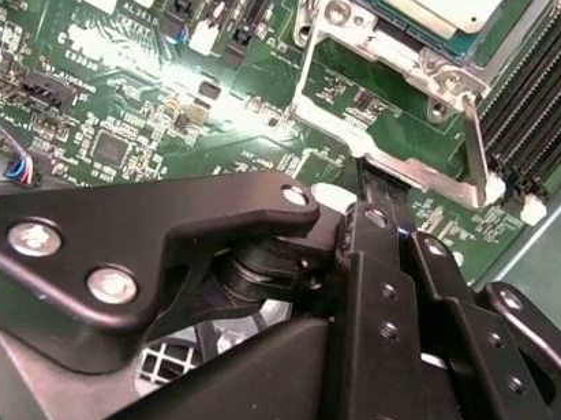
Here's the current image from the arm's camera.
Measured from the camera, the farther of the cpu cover at pixel [389, 162] and pixel [418, 100] is pixel [418, 100].
In camera coordinates, pixel [56, 408] has a depth of 0.07 m.
The estimated distance from the cpu cover at pixel [389, 162] to pixel [318, 143] is 0.05 m.
Relative to the camera, pixel [83, 128] sits at a depth of 0.21 m.
The estimated depth of pixel [268, 38] from the camera is 0.19 m.
Along the camera's viewing axis, pixel [318, 143] is 0.21 m out.
